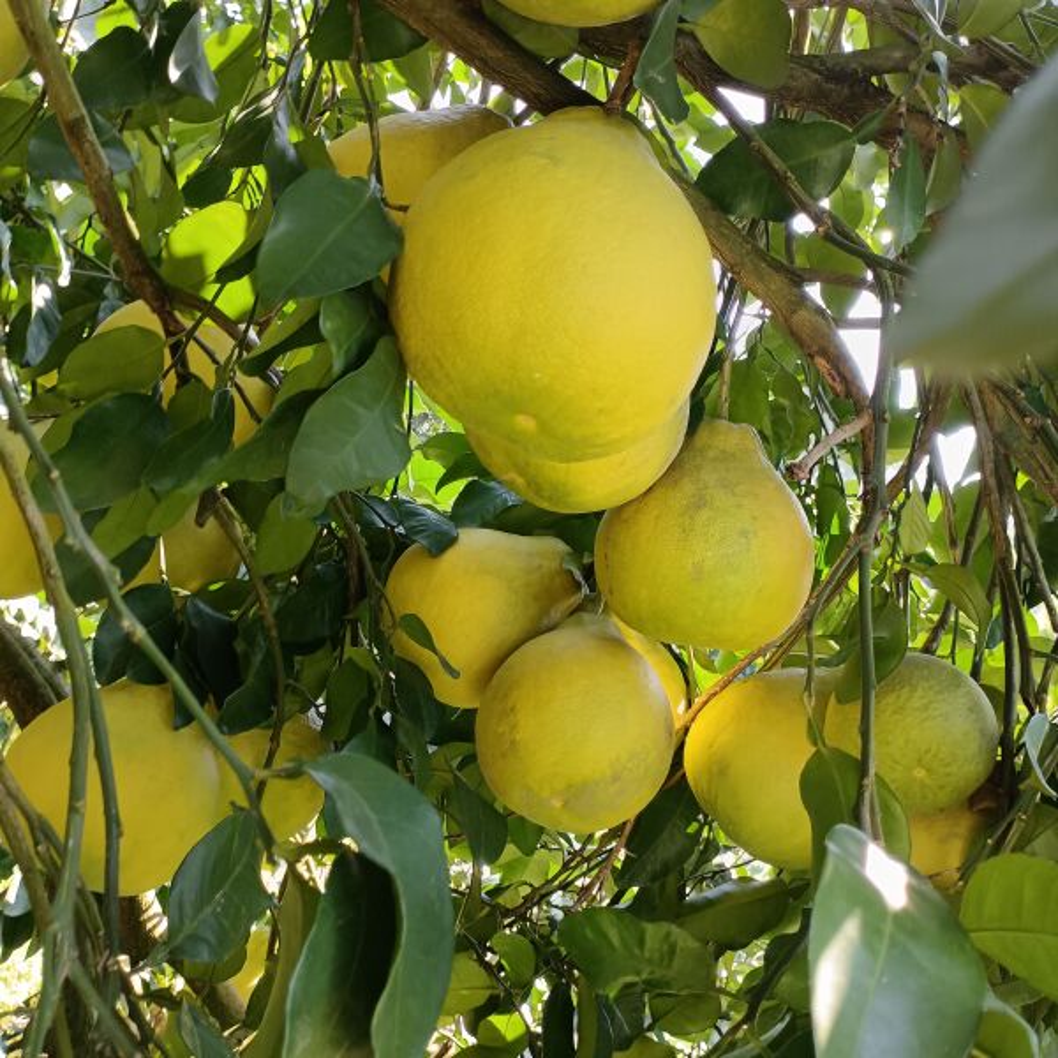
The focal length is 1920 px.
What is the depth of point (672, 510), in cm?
119.5
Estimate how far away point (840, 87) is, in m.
1.220
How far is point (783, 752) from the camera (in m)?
1.249
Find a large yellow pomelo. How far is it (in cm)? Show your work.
Pixel: (556, 288)
Edges: (535, 126), (581, 457)
Apparent span = √((581 − 535)² + (457 − 126)²) = 334 px
Physical span ≈ 16.5 cm
Depth = focal length × physical span / apparent span = 1920 × 16.5 / 334 = 94.9 cm
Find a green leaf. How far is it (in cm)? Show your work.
Pixel: (342, 965)
Edges: (316, 1057), (369, 861)
Apparent span = √((369 − 316)² + (1057 − 861)²) = 203 px
Physical span ≈ 9.0 cm
Depth = focal length × physical span / apparent span = 1920 × 9.0 / 203 = 85.1 cm
